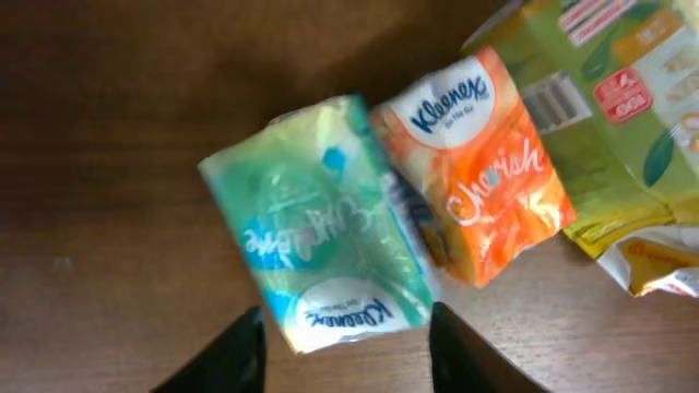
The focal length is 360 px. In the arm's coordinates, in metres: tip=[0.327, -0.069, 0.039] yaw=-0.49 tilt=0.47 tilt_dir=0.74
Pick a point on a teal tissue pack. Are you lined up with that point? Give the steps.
Teal tissue pack: at (318, 234)
Spot straight below the gripper: (335, 299)
Offset right in the image ~ -0.005 m
Offset up in the image ~ 0.021 m
Image right, in the arm's axes = (cos(yaw), sin(yaw)) = (cos(-0.49), sin(-0.49)) = (0.882, -0.471)
Image up, in the arm's axes = (-sin(yaw), cos(yaw)) = (0.471, 0.882)
Move = offset right * image right + offset up * image up = -0.005 * (0.882, -0.471) + 0.021 * (0.471, 0.882) = (0.005, 0.021) m
New position = tip + move = (0.327, -0.069) + (0.005, 0.021) = (0.332, -0.048) m
Distance to move = sqrt(0.005**2 + 0.021**2) = 0.022 m
Lined up (within 0.02 m)? 0.022 >= 0.02, so no
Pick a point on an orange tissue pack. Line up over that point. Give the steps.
Orange tissue pack: at (481, 176)
Spot straight below the gripper: (335, 299)
Offset right in the image ~ 0.051 m
Offset up in the image ~ 0.041 m
Image right, in the arm's axes = (cos(yaw), sin(yaw)) = (cos(-0.49), sin(-0.49)) = (0.882, -0.471)
Image up, in the arm's axes = (-sin(yaw), cos(yaw)) = (0.471, 0.882)
Move = offset right * image right + offset up * image up = 0.051 * (0.882, -0.471) + 0.041 * (0.471, 0.882) = (0.064, 0.012) m
New position = tip + move = (0.327, -0.069) + (0.064, 0.012) = (0.391, -0.057) m
Distance to move = sqrt(0.064**2 + 0.012**2) = 0.065 m
Lined up before moving (within 0.02 m)? 0.065 >= 0.02, so no
